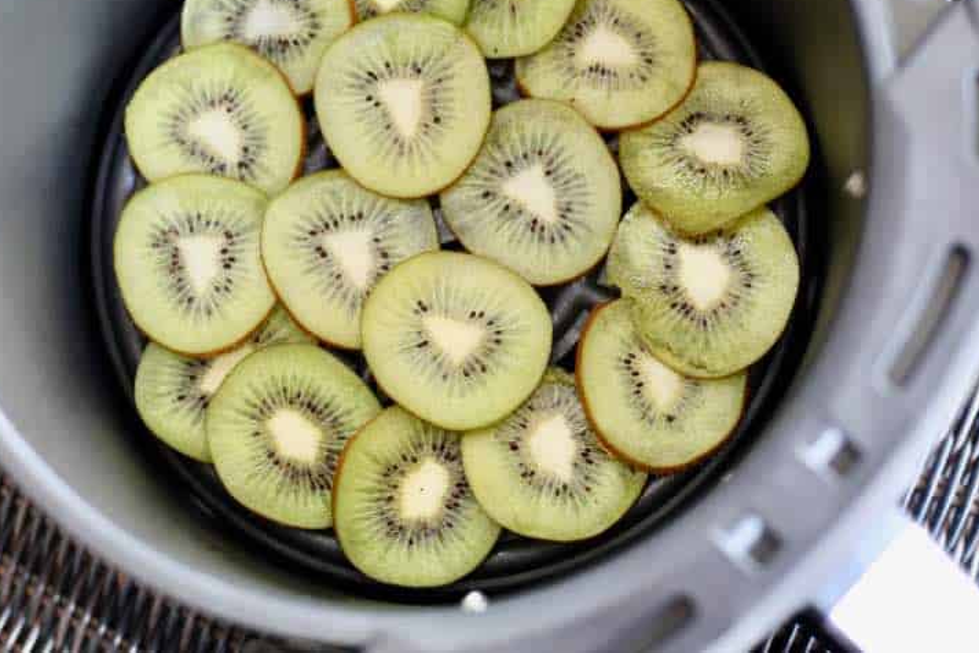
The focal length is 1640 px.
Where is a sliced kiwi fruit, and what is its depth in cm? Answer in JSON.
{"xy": [286, 430], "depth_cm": 42.8}
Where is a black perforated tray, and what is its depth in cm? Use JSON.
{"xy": [561, 299], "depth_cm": 44.6}
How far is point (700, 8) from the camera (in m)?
0.456
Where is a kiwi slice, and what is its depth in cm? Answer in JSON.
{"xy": [457, 338], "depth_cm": 42.8}
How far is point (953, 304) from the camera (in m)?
0.326
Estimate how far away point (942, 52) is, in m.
0.333
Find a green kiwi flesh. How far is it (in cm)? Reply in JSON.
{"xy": [718, 149], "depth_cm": 43.3}
